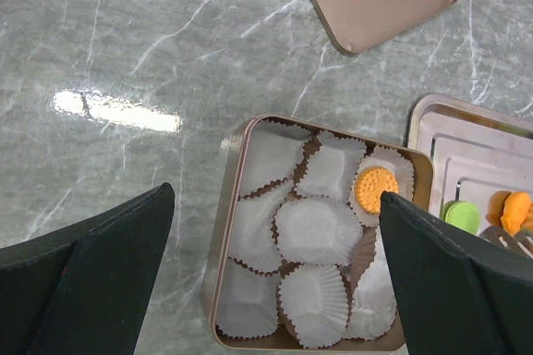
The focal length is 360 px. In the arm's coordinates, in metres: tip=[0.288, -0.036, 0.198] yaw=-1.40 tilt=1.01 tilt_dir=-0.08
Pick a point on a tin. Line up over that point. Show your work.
Tin: at (220, 253)
Where the gripper would land: (207, 189)
Offset right in the image ≈ 0.004 m
Offset up in the image ≈ -0.047 m
Image right, in the arm's axes = (cos(yaw), sin(yaw)) = (cos(-1.40), sin(-1.40)) = (0.170, -0.985)
Image up, in the arm's axes = (-sin(yaw), cos(yaw)) = (0.985, 0.170)
Move = offset right × image right + offset up × image up = 0.004 × (0.170, -0.985) + (-0.047) × (0.985, 0.170) = (-0.046, -0.012) m
Target = tip + move = (0.288, -0.036) + (-0.046, -0.012) = (0.242, -0.048) m
Length of the move = √((-0.046)² + (-0.012)²) = 0.048 m
Lined up already (within 0.02 m)? 0.048 ≥ 0.02, so no
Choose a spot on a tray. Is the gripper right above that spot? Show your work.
Tray: at (494, 161)
Where the gripper would land: (207, 189)
Offset right in the image ≈ 0.346 m
Offset up in the image ≈ 0.037 m
Image right, in the arm's axes = (cos(yaw), sin(yaw)) = (cos(-1.40), sin(-1.40)) = (0.170, -0.985)
Image up, in the arm's axes = (-sin(yaw), cos(yaw)) = (0.985, 0.170)
Move = offset right × image right + offset up × image up = 0.346 × (0.170, -0.985) + 0.037 × (0.985, 0.170) = (0.095, -0.335) m
Target = tip + move = (0.288, -0.036) + (0.095, -0.335) = (0.383, -0.371) m
Length of the move = √(0.095² + (-0.335)²) = 0.348 m
Lined up (within 0.02 m)? 0.348 ≥ 0.02, so no
